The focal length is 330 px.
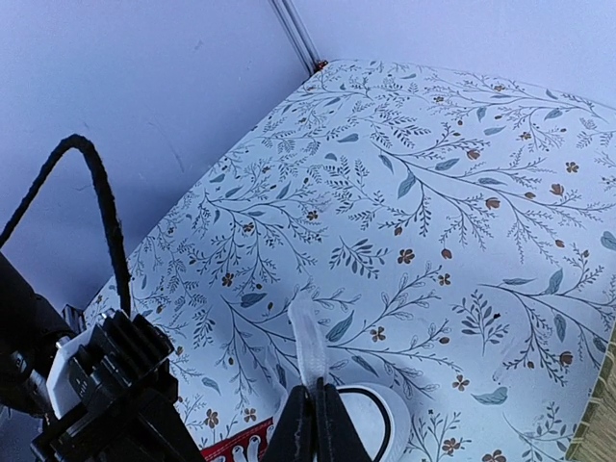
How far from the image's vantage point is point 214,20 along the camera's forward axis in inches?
20.06

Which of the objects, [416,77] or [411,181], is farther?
[416,77]

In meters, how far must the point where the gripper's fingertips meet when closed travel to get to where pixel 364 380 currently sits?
0.178

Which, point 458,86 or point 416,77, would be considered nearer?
point 458,86

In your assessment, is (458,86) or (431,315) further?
(458,86)

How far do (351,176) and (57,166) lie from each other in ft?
1.589

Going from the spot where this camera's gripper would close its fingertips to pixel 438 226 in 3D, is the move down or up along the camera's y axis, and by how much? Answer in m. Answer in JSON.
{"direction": "up", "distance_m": 0.055}

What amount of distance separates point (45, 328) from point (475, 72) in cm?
58.8

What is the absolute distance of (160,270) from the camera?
0.449 meters

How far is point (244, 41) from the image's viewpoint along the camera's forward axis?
22.34 inches

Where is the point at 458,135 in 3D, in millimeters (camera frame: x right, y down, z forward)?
(182, -115, 363)

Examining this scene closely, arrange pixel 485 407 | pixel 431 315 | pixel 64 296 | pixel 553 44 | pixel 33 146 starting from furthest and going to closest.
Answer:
pixel 64 296 → pixel 33 146 → pixel 553 44 → pixel 431 315 → pixel 485 407

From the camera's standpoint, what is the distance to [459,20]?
37.2 cm

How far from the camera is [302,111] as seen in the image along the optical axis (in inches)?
21.52

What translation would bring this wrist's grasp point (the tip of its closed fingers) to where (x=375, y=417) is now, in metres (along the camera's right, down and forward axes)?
(0.042, 0.070, 0.094)

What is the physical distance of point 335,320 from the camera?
0.294 meters

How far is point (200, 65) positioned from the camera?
0.536 meters

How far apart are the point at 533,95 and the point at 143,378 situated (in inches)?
19.55

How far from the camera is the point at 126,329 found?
9.6cm

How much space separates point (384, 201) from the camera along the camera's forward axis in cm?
35.3

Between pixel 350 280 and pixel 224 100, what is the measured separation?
46.3 centimetres

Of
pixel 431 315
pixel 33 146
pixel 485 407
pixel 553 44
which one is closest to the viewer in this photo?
pixel 485 407

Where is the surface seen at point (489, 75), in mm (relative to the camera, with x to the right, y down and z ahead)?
(271, -231, 406)

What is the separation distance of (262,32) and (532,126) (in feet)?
1.723

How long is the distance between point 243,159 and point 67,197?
1.073 feet

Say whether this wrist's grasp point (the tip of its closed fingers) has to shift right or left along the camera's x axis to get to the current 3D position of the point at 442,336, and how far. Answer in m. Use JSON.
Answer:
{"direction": "right", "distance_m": 0.107}

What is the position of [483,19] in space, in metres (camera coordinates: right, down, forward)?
(0.238, -0.286, 0.342)
